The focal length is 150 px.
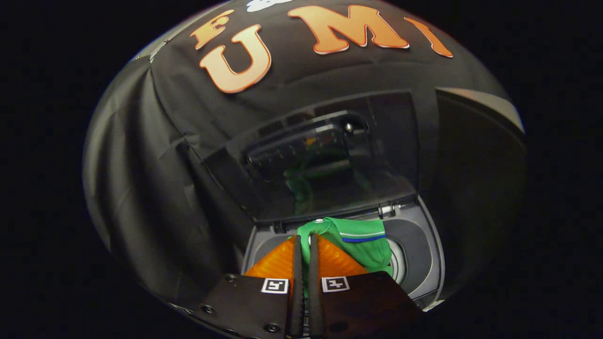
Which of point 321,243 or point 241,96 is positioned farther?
point 241,96

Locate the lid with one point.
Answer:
(330,156)

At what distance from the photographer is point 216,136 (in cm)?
63.3

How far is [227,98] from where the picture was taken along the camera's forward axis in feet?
1.68

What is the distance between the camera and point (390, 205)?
253 mm

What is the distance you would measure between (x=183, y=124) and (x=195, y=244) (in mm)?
670

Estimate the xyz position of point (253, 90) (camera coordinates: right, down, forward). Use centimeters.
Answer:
(-20.4, -36.0, 48.0)

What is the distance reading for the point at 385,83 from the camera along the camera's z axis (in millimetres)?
396

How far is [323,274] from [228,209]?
80.0 centimetres

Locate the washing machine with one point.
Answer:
(424, 254)

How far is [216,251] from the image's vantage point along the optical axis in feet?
1.63

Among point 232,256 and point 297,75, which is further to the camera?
point 232,256

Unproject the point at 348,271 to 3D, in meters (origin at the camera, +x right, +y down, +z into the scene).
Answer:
(0.030, 0.080, 0.079)

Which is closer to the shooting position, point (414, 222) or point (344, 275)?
point (344, 275)

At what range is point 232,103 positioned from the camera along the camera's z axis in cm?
52.4

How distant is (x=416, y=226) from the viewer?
0.651 feet

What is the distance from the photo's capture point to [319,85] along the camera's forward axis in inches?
17.65

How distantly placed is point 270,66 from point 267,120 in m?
0.26

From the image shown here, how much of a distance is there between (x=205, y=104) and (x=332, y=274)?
80.3cm

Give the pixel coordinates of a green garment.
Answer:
[362,242]
